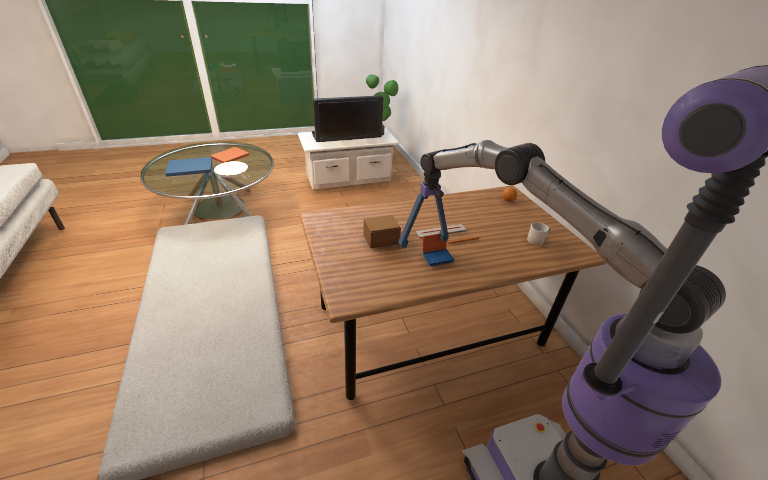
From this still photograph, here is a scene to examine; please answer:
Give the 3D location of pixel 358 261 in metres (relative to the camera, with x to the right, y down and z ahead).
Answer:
(-0.124, 0.104, 1.841)

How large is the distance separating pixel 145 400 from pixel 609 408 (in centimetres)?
204.2

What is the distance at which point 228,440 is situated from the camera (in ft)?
5.831

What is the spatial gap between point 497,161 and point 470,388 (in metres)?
1.424

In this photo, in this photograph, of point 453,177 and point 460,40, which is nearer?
point 460,40

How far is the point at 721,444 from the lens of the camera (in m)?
1.679

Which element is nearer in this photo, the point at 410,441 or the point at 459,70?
the point at 410,441

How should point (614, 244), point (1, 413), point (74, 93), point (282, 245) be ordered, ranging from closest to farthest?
point (614, 244), point (1, 413), point (282, 245), point (74, 93)

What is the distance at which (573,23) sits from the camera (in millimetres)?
2080

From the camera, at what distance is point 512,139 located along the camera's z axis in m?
2.721

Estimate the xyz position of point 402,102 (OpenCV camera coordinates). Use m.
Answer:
(0.222, -1.653, 4.560)

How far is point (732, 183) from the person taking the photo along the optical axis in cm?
61.1

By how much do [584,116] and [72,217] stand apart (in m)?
4.041

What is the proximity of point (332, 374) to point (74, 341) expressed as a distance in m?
1.570

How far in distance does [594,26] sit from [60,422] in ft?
11.028

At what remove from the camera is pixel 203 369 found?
206.3cm

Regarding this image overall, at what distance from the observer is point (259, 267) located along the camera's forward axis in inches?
108.70

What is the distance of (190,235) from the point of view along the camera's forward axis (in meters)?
3.034

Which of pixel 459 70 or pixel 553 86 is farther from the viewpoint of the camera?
pixel 459 70

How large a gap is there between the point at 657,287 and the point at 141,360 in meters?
2.376

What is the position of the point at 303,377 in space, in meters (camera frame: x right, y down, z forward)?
(-0.456, 0.779, 2.148)

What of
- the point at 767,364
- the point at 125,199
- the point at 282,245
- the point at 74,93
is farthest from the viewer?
the point at 74,93

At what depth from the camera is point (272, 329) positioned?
7.569 feet
